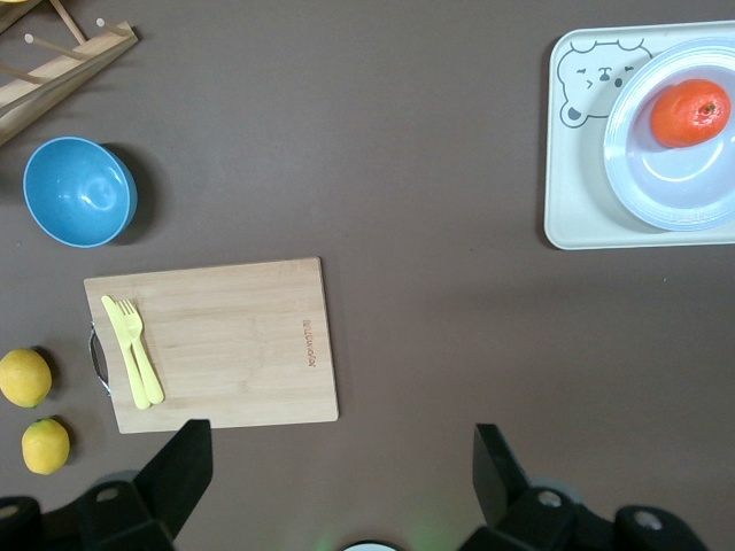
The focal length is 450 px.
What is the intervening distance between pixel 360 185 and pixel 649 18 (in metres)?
0.403

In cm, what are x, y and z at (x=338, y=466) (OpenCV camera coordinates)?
(-5.0, 28.2, 67.2)

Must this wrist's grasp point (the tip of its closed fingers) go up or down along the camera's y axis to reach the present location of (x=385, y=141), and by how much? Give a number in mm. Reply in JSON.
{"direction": "up", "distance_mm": 241}

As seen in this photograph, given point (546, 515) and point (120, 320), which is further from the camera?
point (120, 320)

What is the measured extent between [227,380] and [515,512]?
0.591m

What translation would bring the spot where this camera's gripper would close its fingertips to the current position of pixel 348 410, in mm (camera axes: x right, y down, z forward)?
(-23, 128, 488)

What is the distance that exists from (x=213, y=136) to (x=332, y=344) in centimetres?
32.3

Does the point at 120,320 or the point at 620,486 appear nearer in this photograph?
the point at 120,320

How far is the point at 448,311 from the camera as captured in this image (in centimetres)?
61.6

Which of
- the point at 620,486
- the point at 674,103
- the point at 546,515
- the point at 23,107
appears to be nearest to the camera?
the point at 546,515

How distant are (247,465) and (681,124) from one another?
0.739 m

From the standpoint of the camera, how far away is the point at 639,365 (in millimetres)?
622

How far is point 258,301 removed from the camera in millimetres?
608

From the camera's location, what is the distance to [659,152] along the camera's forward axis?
1.841 feet

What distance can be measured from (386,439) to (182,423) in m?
0.303

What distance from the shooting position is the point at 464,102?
22.04 inches

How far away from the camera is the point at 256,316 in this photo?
0.613m

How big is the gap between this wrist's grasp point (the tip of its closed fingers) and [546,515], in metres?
0.083

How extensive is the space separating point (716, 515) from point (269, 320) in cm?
72.5

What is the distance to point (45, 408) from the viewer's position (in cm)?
66.8

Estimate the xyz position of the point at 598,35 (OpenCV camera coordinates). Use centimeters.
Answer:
(27.8, -30.0, 53.8)

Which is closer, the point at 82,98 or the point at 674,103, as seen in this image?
the point at 674,103

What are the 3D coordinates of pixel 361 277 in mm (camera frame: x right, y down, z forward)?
(-14, -4, 610)

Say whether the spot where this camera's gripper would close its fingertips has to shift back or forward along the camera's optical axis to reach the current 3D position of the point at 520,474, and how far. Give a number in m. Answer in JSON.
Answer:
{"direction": "back", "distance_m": 0.046}

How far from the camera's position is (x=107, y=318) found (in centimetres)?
62.1

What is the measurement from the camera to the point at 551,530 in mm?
93

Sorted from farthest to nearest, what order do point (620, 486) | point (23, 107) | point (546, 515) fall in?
point (620, 486) → point (23, 107) → point (546, 515)
